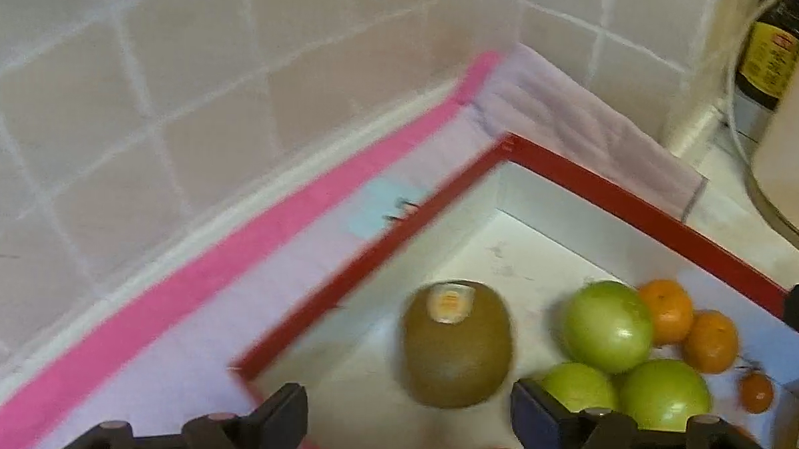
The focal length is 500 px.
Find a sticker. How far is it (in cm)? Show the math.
Position in the image: (450, 303)
Opposite edges: (428, 300), (471, 306)
Span in the image = sqrt((471 - 428)^2 + (306 - 300)^2) = 43 px
Real span ≈ 2.2 cm
Depth = focal length * real span / span in the image = 500 * 2.2 / 43 = 25.6 cm
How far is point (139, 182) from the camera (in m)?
0.256
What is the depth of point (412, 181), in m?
0.349
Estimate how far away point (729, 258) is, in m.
0.248
